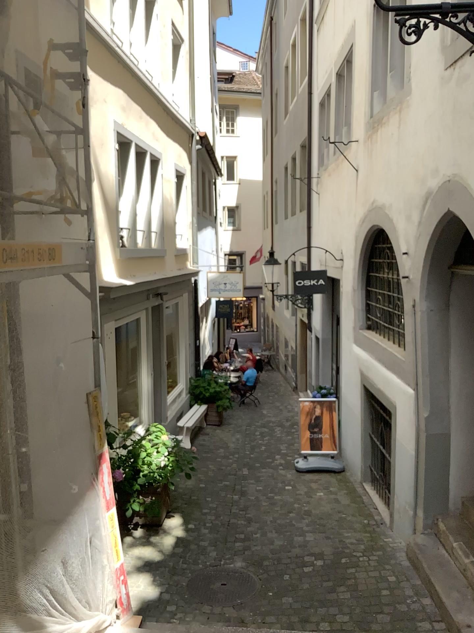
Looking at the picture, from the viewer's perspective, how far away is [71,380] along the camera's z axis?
3414 mm

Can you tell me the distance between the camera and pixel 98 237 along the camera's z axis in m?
3.93

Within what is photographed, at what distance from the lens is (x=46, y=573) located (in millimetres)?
2869

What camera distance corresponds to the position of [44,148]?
9.48 ft

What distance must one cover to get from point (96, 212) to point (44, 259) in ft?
3.62

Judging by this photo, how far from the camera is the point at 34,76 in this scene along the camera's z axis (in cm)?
280

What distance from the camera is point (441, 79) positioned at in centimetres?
424

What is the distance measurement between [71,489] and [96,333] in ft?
3.81

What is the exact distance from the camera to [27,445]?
2623mm

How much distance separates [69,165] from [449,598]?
4353 mm

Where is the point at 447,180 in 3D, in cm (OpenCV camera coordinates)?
(171, -110, 429)

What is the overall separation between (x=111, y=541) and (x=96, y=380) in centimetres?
129

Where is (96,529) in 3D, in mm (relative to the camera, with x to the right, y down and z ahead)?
(-1014, 1532, 3742)

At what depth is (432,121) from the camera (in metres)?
4.47

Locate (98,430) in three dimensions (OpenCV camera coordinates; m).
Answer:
(-1.08, 0.89, 4.04)

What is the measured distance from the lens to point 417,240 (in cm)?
477
